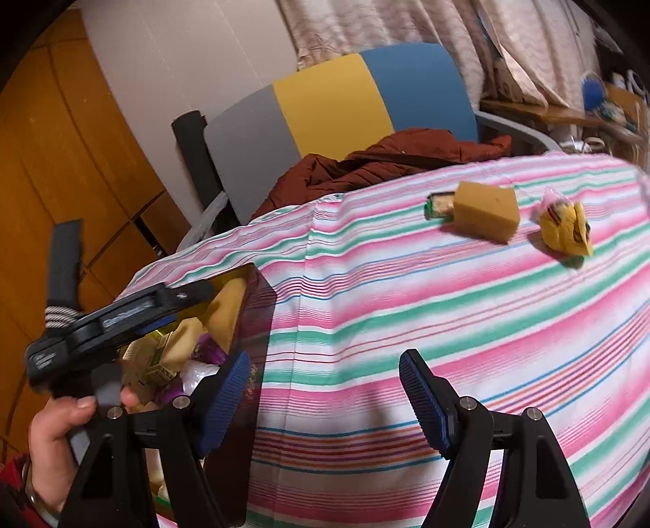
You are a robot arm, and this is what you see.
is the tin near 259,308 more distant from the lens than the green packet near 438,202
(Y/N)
N
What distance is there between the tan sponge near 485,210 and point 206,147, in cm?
~117.8 cm
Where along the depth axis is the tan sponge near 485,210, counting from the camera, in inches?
Its depth is about 8.5 in.
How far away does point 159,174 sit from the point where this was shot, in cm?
Around 115.5 cm.
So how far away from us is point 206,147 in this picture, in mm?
It's roughly 955 mm from the lens.
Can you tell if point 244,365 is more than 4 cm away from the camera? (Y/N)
Y
